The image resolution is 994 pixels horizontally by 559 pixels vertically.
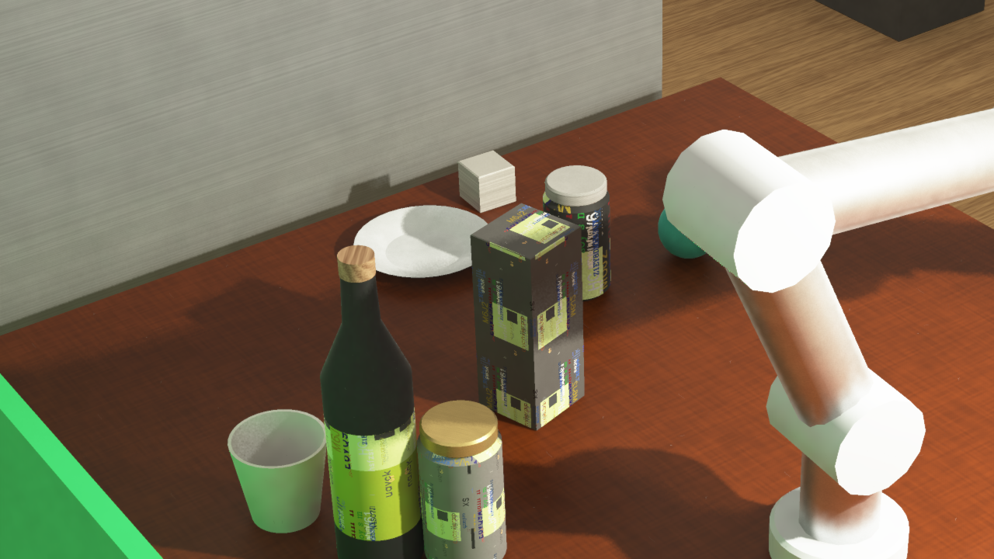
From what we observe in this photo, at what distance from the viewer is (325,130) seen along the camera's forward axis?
249.6cm

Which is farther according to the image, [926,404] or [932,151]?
[926,404]

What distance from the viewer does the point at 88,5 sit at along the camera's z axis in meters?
2.25

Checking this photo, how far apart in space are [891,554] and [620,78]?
3.444 ft

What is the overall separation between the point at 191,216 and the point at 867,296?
763mm

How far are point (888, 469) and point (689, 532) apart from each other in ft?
0.68

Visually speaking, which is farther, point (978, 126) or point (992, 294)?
point (992, 294)

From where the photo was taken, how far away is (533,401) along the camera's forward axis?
2.01 metres

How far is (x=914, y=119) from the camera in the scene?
13.603 ft

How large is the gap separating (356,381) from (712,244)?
33.3 centimetres

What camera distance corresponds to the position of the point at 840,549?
71.33 inches

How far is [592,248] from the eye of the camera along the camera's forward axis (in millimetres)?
2181

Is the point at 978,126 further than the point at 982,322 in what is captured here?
No

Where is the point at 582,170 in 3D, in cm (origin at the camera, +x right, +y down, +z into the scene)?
(8.6, -11.0, 218.9)

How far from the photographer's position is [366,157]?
254.7 centimetres

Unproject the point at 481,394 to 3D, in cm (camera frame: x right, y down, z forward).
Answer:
(-1.5, 10.9, 206.1)

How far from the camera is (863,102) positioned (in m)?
4.22
